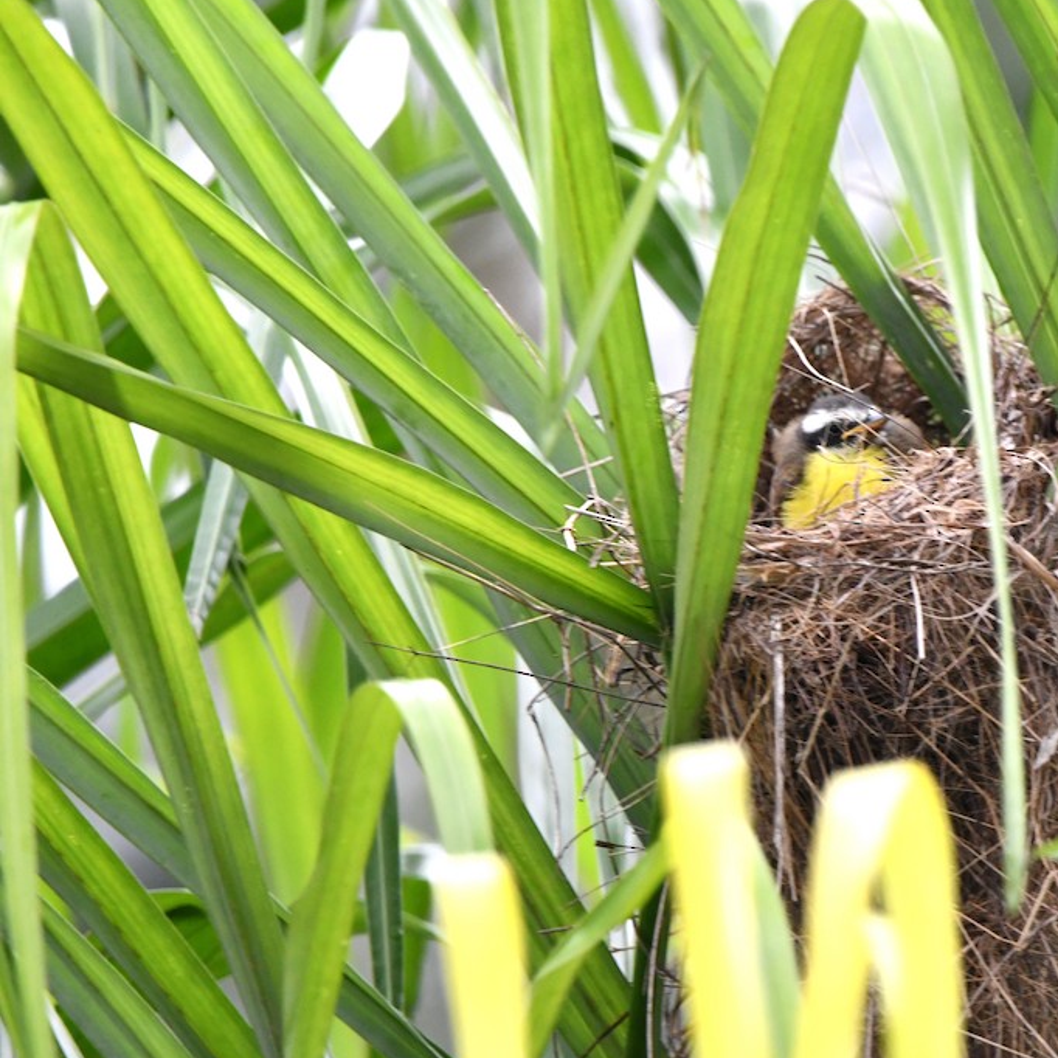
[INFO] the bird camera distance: 1127 mm
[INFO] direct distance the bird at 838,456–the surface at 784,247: 400 mm
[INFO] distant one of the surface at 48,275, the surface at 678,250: the surface at 678,250
